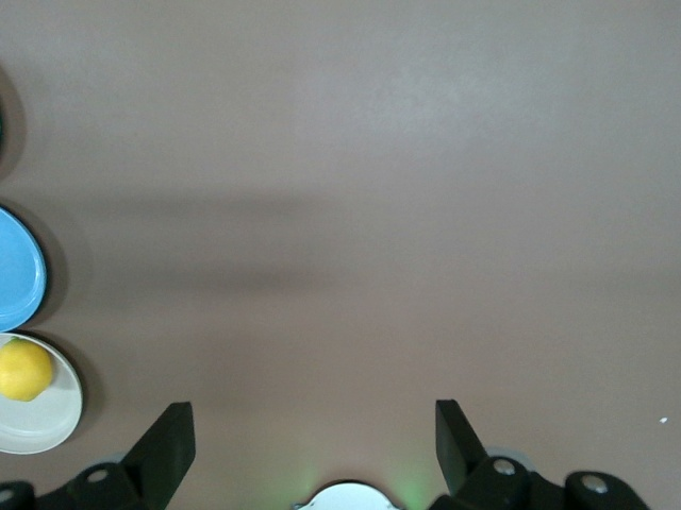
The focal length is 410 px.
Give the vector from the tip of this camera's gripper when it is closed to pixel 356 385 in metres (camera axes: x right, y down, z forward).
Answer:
(0.031, 0.134, 0.455)

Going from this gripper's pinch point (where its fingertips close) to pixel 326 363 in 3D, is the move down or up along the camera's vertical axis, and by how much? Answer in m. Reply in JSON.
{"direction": "down", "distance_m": 0.099}

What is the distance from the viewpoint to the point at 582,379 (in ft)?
2.004

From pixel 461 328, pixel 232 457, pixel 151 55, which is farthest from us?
pixel 232 457

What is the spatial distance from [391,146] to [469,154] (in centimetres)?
10.2

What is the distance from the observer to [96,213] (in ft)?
1.839

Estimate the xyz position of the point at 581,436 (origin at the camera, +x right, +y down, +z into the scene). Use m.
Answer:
(0.371, 0.280, 0.634)

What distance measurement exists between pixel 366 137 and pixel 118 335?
0.458 meters

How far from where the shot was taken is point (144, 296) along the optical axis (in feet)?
1.933

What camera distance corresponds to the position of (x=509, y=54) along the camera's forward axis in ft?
1.634

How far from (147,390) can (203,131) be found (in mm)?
398

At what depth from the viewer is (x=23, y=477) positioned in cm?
67.0

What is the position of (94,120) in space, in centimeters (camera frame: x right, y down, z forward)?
(-32.3, -17.7, 52.9)

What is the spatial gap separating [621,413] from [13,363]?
0.885 meters

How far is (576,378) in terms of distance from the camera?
0.611 meters

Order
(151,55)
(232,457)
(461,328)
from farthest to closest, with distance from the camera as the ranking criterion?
(232,457) → (461,328) → (151,55)

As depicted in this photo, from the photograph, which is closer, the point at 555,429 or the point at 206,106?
the point at 206,106

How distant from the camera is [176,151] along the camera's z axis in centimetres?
53.8

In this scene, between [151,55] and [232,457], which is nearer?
[151,55]

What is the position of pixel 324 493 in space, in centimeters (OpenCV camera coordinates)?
(-3.1, 37.9, 65.2)

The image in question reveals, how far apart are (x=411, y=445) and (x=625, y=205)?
1.521ft

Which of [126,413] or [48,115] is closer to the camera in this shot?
[48,115]

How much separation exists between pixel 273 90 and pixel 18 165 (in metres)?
0.360

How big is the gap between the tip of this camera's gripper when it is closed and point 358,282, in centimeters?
41.7

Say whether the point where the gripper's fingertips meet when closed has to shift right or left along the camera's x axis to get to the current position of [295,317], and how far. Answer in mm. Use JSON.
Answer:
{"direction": "left", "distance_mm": 58}

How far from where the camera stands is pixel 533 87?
1.662 ft

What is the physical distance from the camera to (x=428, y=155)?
1.746ft
